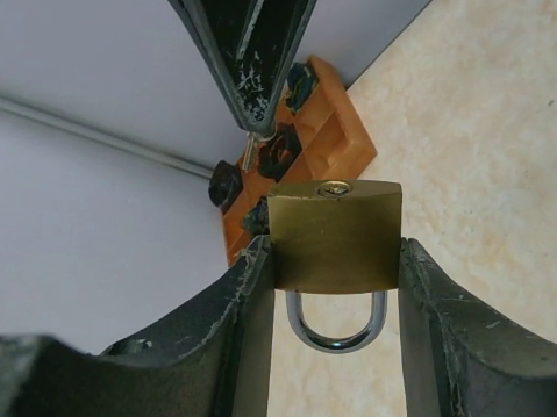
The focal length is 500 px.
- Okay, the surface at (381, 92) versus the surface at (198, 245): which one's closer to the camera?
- The surface at (381, 92) is nearer.
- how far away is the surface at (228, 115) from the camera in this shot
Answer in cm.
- Approximately 96.0 centimetres.
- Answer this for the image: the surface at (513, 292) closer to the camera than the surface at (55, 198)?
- yes
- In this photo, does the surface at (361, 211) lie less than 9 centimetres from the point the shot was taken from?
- no
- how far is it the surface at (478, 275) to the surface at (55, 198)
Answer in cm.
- approx 67.5 centimetres
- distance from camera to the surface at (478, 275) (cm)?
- 50.5 centimetres.
